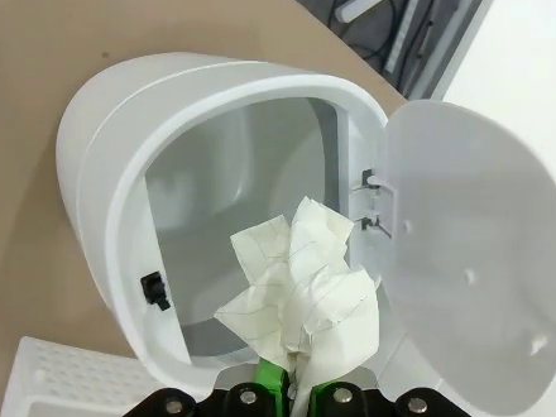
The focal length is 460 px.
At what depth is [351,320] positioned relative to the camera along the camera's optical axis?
12.2 centimetres

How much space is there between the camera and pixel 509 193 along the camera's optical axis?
0.12m

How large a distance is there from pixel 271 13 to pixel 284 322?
23.3 cm

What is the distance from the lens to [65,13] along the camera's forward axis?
21.9 centimetres

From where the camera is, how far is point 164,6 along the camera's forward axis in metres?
0.25

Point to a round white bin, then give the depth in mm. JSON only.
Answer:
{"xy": [114, 187], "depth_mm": 134}

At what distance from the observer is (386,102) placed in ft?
1.24

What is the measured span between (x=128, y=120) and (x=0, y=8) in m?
0.13

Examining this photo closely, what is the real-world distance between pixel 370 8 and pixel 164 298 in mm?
1515

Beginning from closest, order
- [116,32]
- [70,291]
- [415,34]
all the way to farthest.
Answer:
[116,32] → [70,291] → [415,34]

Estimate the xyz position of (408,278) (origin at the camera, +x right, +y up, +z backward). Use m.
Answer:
(0.056, -0.030, -0.191)

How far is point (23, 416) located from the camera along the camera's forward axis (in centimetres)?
20.4

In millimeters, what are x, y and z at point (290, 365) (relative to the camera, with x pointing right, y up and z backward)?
(3, -42, -118)

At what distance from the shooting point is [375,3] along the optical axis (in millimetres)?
1418

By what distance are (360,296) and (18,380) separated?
253mm

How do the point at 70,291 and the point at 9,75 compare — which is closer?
the point at 9,75

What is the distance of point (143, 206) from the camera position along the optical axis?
147 mm

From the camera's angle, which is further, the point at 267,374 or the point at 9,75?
the point at 9,75
